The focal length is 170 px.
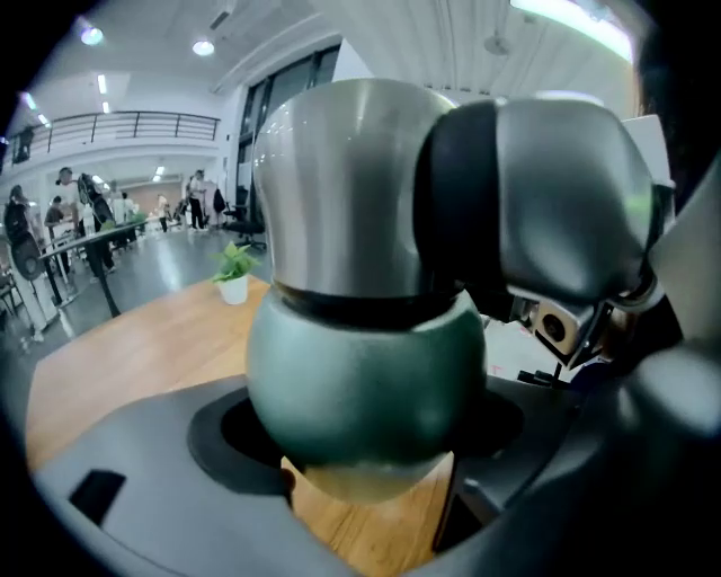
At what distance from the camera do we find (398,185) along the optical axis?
0.041m

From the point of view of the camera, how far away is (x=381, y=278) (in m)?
0.046

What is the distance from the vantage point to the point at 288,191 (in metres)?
0.043

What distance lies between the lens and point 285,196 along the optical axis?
44 mm

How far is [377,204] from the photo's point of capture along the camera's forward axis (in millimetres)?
41

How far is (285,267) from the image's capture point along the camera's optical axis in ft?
0.167

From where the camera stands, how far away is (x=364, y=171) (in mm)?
38

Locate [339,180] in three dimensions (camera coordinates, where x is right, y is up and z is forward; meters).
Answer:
(-0.006, 0.027, 0.039)

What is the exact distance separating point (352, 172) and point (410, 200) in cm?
1.7

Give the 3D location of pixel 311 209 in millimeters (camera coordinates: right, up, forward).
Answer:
(-14, 21, 43)

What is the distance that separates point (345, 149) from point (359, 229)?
0.071 feet

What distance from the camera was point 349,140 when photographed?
0.118ft
